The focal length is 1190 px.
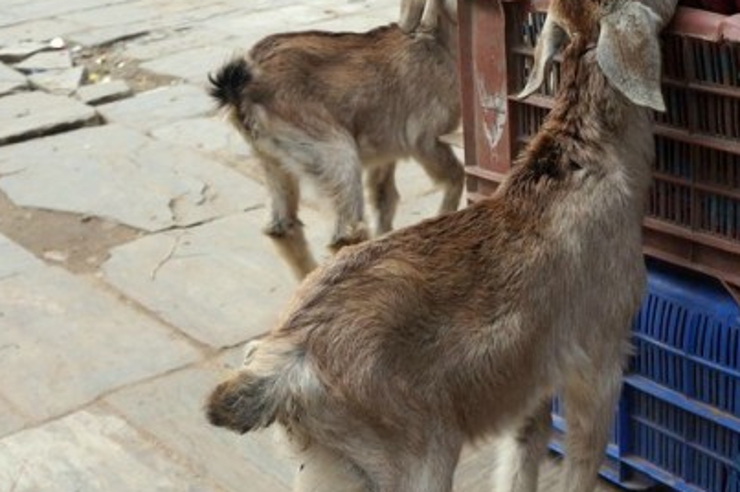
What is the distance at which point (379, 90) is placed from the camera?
507 centimetres

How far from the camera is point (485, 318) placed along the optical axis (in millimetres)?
2880

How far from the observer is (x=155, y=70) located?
311 inches

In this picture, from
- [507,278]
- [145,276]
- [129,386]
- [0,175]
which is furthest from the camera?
[0,175]

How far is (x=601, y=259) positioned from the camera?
3.03 meters

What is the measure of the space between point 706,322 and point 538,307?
49 centimetres

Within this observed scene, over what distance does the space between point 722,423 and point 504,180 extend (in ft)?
2.90

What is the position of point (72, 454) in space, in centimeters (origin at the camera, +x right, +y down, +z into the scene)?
(-95, 67, 400)

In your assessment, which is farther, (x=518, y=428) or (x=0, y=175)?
(x=0, y=175)

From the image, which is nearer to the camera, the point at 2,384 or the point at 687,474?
the point at 687,474

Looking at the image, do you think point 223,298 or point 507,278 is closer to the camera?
point 507,278

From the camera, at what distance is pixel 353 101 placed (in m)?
5.00

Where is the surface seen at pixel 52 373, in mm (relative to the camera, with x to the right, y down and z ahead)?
(-1145, 463, 4503)

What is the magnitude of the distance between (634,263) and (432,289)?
0.61 m

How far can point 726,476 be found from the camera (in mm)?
3169

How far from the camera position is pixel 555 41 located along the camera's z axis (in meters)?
3.18

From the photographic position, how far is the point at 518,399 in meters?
3.00

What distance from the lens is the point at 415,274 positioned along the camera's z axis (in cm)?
282

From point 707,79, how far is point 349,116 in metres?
2.23

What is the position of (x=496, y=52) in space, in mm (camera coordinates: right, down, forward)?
(376, -577, 3513)

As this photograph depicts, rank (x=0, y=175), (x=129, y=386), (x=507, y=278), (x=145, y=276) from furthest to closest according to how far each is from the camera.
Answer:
(x=0, y=175), (x=145, y=276), (x=129, y=386), (x=507, y=278)

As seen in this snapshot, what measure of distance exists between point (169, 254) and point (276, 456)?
67.3 inches

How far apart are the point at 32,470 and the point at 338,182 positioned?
5.28 ft
